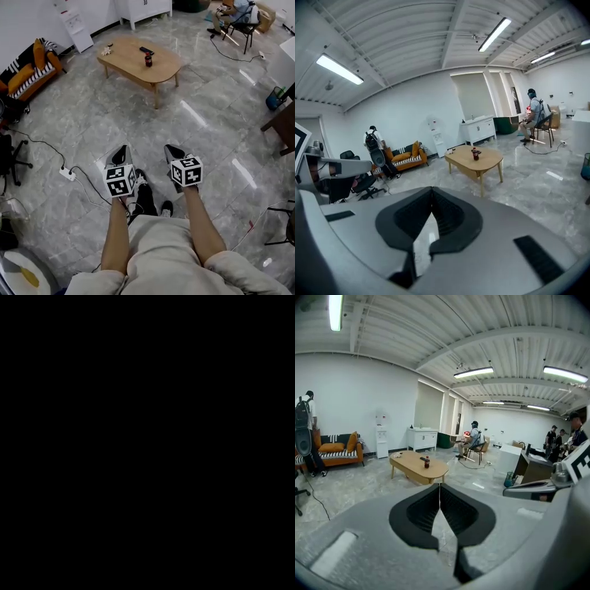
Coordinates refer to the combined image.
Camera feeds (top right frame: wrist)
How far does the table at (x=485, y=163) sit from the surface at (x=362, y=108)? Answer in meters. 3.77 m
how far is the surface at (x=445, y=118) from the surface at (x=386, y=168) in real life
Answer in meters. 2.32 m
Depth to the table at (x=485, y=163), please. Answer in meters. 0.91 m
